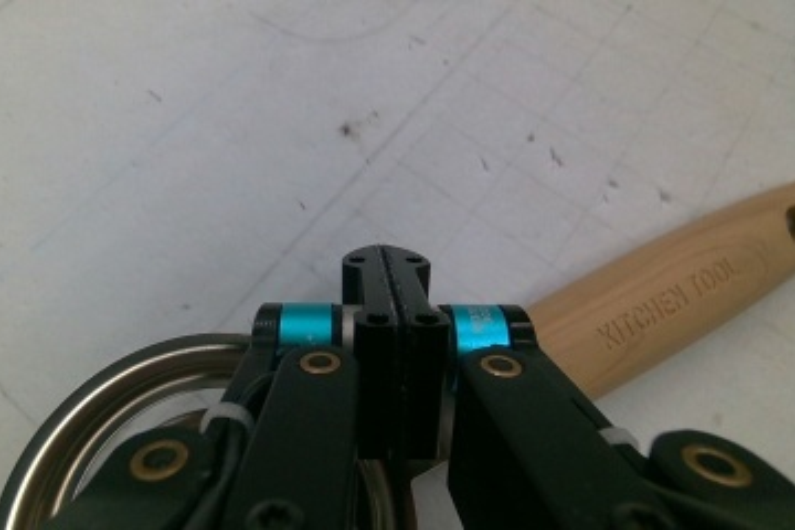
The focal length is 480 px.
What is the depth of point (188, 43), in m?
0.144
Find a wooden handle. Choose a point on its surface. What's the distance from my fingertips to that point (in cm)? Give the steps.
Where the fingertips would meet: pixel (379, 292), depth ≈ 11.2 cm
Wooden handle: pixel (663, 299), depth ≈ 10.2 cm
Ahead = object depth − fingertip depth = 10.2 − 11.2 = -1.0 cm
Right of the fingertips ≈ 6.0 cm
Down from the fingertips ≈ 0.1 cm
Distance = √(ahead² + right² + down²) = √((-1.0)² + 6.0² + 0.1²) = 6.1 cm
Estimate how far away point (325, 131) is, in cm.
13.2
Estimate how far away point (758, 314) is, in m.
0.114
